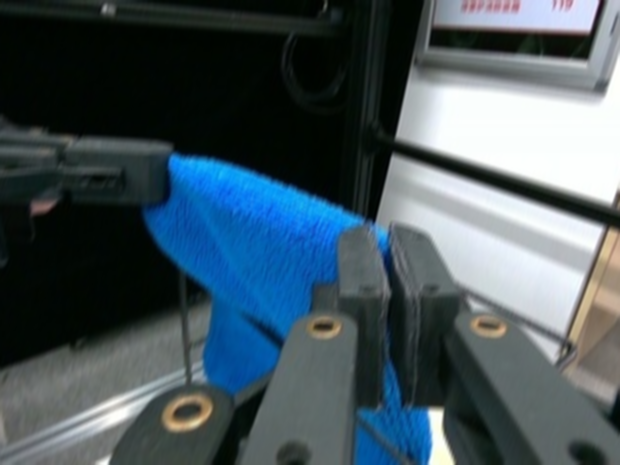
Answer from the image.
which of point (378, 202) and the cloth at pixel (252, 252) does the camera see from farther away point (378, 202)
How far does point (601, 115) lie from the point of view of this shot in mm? 1040 millimeters
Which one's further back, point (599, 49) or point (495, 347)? point (599, 49)
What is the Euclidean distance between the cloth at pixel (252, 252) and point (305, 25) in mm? 1171 millimeters
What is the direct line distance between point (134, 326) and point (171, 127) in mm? 759 millimeters
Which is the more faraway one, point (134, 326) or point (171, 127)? point (134, 326)
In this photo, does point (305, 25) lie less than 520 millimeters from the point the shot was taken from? no
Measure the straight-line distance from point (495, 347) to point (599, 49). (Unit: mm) 1261 millimeters
